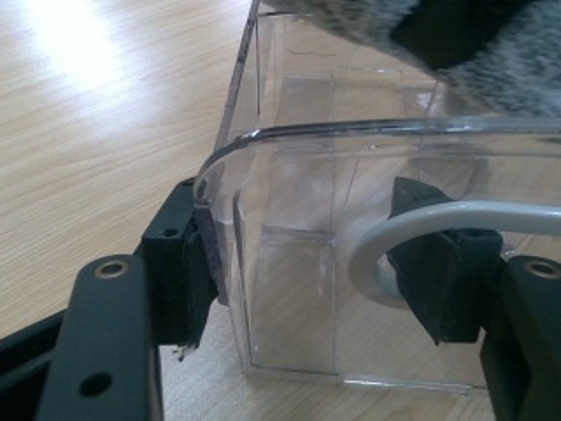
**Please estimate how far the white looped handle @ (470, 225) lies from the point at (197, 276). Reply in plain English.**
distance from the white looped handle @ (470, 225) to the point at (197, 276) is roughly 2.4 in

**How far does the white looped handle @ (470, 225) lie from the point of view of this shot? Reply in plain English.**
Seen from the camera, the white looped handle @ (470, 225) lies at a depth of 3.2 in.

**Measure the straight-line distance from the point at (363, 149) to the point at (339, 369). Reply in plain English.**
A straight line from the point at (363, 149) to the point at (339, 369) would be 4.7 in long.

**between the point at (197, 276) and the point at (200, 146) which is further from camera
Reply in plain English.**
Between the point at (197, 276) and the point at (200, 146), the more distant from the lens is the point at (200, 146).

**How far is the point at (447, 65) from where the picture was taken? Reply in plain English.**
Measured from the camera, the point at (447, 65) is 4.2 in away.

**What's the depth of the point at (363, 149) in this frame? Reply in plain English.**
The camera's distance to the point at (363, 149) comes out to 3.1 in.

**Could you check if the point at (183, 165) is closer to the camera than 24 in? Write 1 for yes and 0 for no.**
1

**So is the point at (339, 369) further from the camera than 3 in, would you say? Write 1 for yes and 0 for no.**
1

